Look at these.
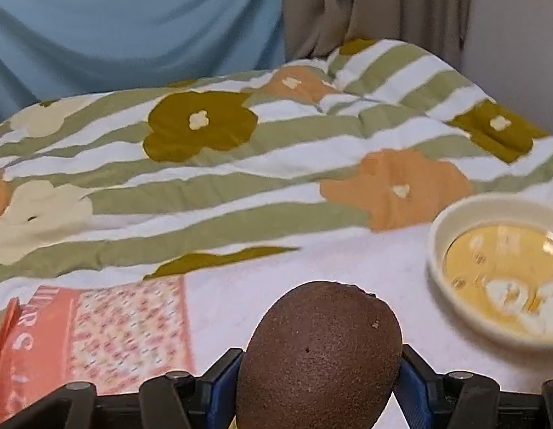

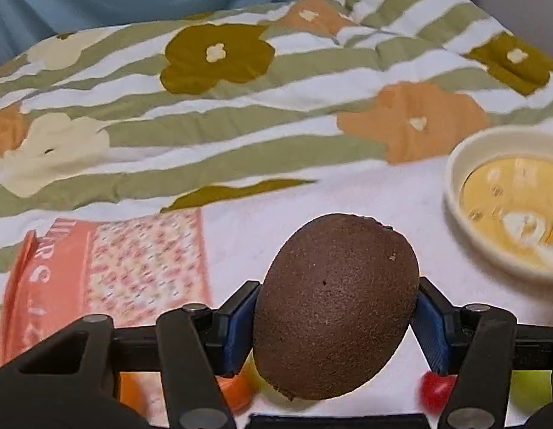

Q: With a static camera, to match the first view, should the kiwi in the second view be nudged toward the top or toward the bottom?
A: toward the bottom
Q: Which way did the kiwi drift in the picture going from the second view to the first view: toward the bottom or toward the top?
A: toward the bottom
